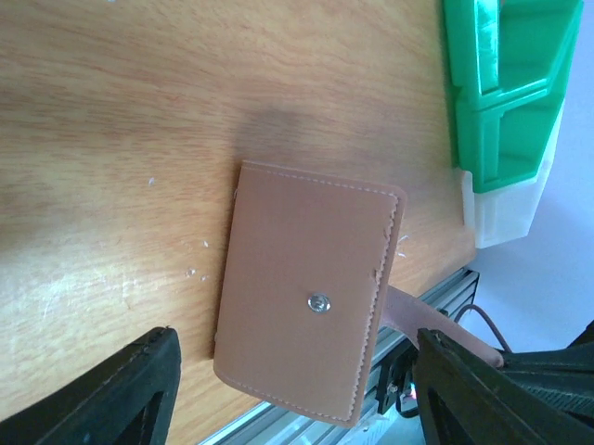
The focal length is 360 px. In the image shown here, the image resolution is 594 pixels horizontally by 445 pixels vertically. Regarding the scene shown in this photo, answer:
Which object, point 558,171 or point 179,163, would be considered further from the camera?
point 558,171

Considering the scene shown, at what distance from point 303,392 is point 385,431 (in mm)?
346

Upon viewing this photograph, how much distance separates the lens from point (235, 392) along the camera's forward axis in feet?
0.681

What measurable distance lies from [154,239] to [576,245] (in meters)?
0.686

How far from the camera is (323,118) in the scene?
21.2cm

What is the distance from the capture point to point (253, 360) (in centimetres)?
16.6

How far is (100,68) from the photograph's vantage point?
0.379 ft

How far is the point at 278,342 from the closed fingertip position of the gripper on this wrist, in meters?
0.069

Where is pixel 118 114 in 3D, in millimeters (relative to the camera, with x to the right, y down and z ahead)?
(-60, -36, 123)

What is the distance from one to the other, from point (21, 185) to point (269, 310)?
4.04 inches

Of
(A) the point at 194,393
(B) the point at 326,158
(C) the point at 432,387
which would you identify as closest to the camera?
(C) the point at 432,387

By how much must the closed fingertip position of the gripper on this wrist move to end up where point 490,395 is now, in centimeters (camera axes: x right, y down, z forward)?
(3.4, -0.3, -3.2)

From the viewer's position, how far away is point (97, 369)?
70 mm

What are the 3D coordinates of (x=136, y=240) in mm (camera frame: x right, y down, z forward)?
(-60, 8, 139)

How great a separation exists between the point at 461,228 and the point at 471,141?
0.608 feet

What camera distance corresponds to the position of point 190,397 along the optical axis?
0.592ft

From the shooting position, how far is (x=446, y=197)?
43.2 cm

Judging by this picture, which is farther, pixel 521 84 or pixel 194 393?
pixel 521 84

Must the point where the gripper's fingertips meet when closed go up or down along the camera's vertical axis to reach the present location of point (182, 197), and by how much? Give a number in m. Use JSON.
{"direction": "up", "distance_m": 0.043}

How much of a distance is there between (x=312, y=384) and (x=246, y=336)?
0.037 metres

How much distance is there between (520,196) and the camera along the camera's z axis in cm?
45.0

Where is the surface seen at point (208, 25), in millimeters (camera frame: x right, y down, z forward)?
(-34, -76, 141)

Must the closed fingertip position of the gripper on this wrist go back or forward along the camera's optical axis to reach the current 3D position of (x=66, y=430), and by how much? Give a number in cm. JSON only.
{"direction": "back", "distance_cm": 4.0}

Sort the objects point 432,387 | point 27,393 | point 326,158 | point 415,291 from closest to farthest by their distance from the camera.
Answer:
point 432,387 < point 27,393 < point 326,158 < point 415,291

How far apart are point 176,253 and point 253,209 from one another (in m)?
0.038

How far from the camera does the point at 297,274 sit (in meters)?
0.156

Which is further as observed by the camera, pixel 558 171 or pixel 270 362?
pixel 558 171
